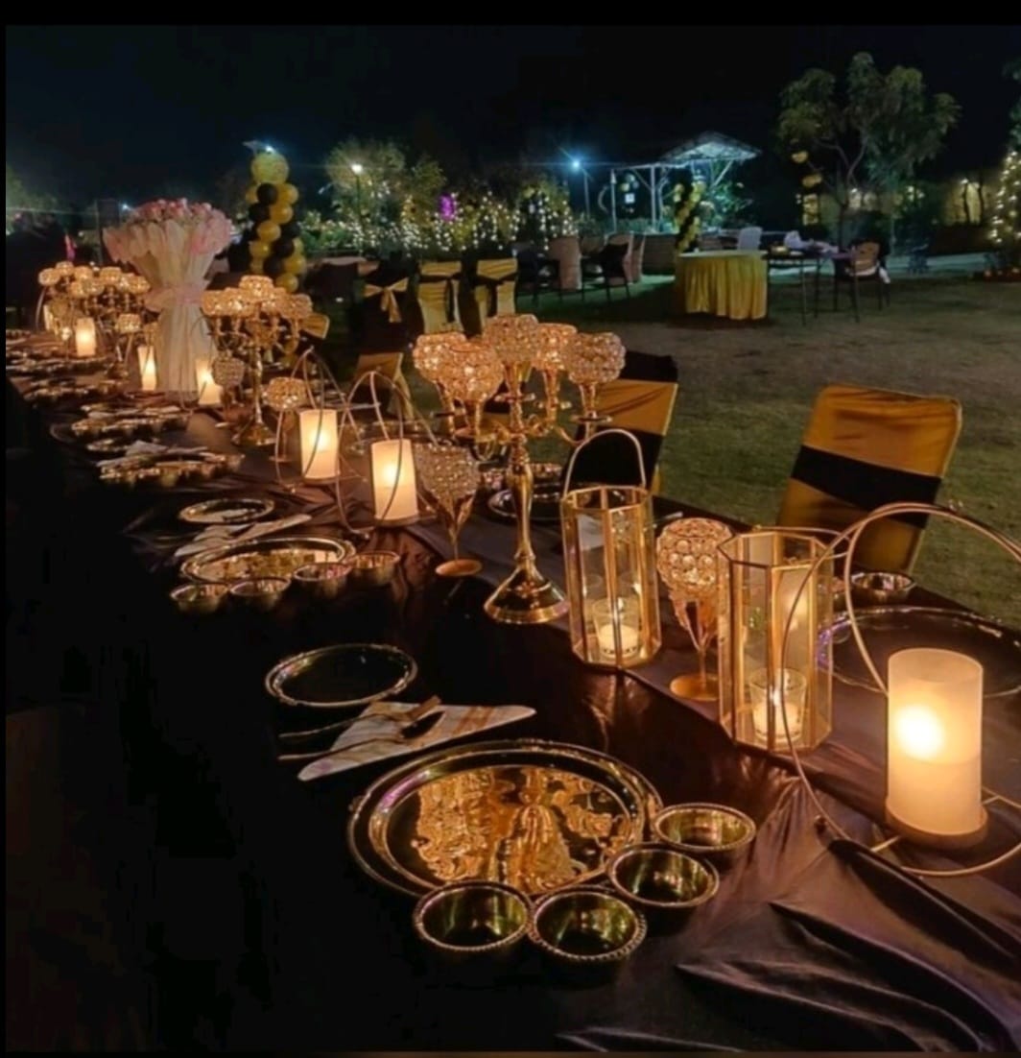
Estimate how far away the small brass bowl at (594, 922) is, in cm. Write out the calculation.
Edge pixels: (529, 926), (647, 926)
Physical size ≈ 8.1 cm
Apparent size = 647 - 529 = 118 px
Focal length ≈ 1030 px
Distance from the camera = focal length * physical size / apparent size = 1030 * 8.1 / 118 = 70.7 cm
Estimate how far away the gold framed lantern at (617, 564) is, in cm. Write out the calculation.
Edge pixels: (602, 430), (620, 669)
Physical size ≈ 26.4 cm
Apparent size = sqrt((620 - 602)^2 + (669 - 430)^2) = 240 px
Distance from the camera = focal length * physical size / apparent size = 1030 * 26.4 / 240 = 113.3 cm
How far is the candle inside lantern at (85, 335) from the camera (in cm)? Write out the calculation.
Edge pixels: (83, 317), (86, 358)
Physical size ≈ 17.8 cm
Apparent size = sqrt((86 - 83)^2 + (358 - 317)^2) = 41 px
Distance from the camera = focal length * physical size / apparent size = 1030 * 17.8 / 41 = 447.2 cm
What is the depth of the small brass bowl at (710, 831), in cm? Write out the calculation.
Edge pixels: (655, 817), (752, 841)
Physical size ≈ 7.9 cm
Apparent size = sqrt((752 - 655)^2 + (841 - 817)^2) = 100 px
Distance from the camera = focal length * physical size / apparent size = 1030 * 7.9 / 100 = 81.4 cm
